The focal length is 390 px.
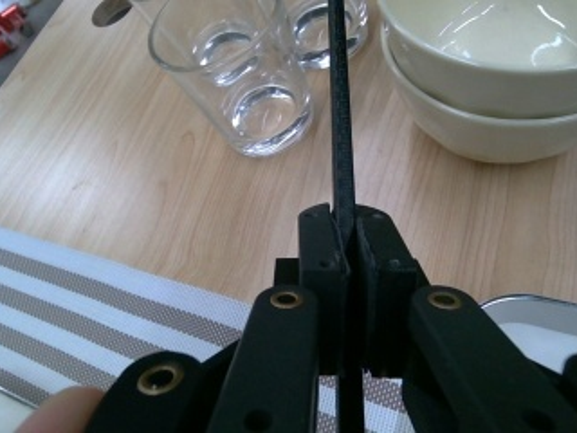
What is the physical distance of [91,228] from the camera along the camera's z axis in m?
0.278

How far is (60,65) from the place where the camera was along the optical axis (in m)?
0.380

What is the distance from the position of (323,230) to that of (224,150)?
191mm

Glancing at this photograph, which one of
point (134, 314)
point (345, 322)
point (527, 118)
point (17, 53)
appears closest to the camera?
point (345, 322)

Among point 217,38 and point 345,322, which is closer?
point 345,322

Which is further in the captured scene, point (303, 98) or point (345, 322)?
point (303, 98)

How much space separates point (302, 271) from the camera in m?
0.078

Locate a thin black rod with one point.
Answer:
[339, 100]

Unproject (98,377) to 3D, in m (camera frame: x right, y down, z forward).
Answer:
(-0.108, 0.092, 0.227)

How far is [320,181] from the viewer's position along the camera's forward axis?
0.773ft

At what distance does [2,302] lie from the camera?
27.4 centimetres

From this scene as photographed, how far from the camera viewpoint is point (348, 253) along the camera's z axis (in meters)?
0.093

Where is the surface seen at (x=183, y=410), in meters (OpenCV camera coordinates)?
(-0.014, 0.026, 0.053)

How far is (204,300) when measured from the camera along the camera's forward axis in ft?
0.743

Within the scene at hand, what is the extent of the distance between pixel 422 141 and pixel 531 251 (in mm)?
84

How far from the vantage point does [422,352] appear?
66 mm

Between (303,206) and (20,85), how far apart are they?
0.332 meters

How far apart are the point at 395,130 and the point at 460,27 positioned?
0.064 m
